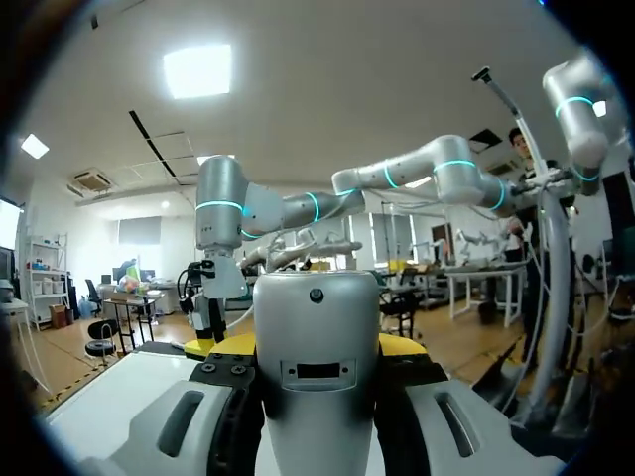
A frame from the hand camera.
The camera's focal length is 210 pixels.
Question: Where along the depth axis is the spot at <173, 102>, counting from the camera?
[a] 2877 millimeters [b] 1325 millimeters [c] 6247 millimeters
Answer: b

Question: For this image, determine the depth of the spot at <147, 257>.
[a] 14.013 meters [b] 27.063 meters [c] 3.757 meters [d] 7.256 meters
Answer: c

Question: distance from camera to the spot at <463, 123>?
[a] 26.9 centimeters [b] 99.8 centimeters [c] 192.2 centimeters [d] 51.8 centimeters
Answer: c

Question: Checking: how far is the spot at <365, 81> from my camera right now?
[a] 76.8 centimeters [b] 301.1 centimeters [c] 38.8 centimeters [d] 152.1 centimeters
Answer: d

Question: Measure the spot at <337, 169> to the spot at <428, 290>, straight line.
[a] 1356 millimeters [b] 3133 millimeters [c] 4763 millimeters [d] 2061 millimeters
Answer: b

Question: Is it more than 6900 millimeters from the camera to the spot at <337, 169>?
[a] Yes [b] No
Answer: b

